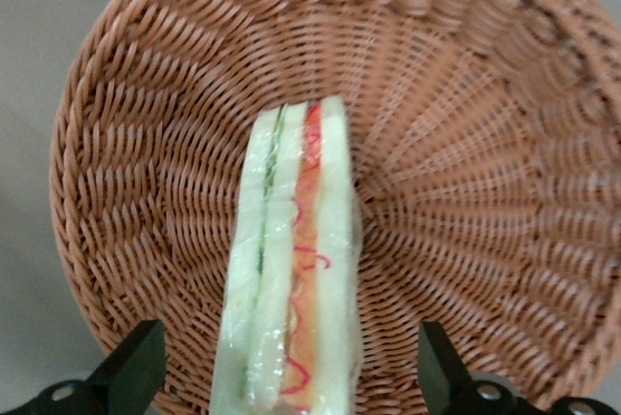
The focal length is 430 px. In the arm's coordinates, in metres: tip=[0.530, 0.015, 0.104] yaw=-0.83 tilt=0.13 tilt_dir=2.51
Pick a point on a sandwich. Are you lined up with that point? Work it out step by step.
Sandwich: at (297, 284)
Spot straight below the gripper: (294, 328)
Error right in the image ≈ -0.001 m
Error up in the image ≈ 0.014 m
Image right, in the arm's axes = (cos(yaw), sin(yaw)) = (cos(-0.83), sin(-0.83)) = (0.675, -0.738)
Image up, in the arm's axes = (-sin(yaw), cos(yaw)) = (0.738, 0.675)
Move = error right * image right + error up * image up = -0.001 * (0.675, -0.738) + 0.014 * (0.738, 0.675) = (0.010, 0.010) m
Goal = tip + move = (0.530, 0.015) + (0.010, 0.010) = (0.540, 0.025) m
Distance to move = sqrt(0.010^2 + 0.010^2) = 0.014 m
Lined up (within 0.02 m)? 0.014 < 0.02, so yes
